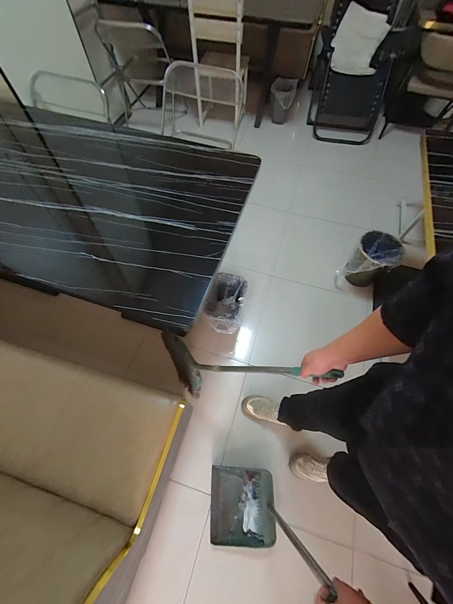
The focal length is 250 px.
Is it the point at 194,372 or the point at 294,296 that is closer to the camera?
the point at 194,372

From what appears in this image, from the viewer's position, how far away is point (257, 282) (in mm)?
1650

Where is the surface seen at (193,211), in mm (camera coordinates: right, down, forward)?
(-116, -320, 889)

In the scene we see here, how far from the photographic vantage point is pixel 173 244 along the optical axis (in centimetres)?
80.9

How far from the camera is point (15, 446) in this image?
0.831 m

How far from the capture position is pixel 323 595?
1.512 ft

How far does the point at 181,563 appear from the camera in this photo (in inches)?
38.98

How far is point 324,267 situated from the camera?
2.216 m

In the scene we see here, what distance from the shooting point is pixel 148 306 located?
2.331ft

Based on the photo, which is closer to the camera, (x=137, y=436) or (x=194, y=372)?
(x=137, y=436)

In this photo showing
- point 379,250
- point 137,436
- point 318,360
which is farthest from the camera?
point 379,250

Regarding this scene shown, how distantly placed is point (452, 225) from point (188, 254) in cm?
93.0

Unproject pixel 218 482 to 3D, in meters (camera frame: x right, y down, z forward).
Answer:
(-0.039, 0.846, 1.181)

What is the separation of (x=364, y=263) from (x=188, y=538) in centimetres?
153.9

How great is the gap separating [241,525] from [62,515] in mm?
716

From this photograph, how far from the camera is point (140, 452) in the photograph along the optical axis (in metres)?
0.840

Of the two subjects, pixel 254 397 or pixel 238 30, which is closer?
pixel 254 397

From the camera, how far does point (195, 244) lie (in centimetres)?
82.2

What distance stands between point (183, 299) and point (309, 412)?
603 millimetres

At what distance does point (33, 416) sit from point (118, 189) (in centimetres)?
86.4

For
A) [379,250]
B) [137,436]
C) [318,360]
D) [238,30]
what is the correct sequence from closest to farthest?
[318,360] → [137,436] → [379,250] → [238,30]

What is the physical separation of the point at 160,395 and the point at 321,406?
559 millimetres

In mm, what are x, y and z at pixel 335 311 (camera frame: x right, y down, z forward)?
(696, 63, 1616)
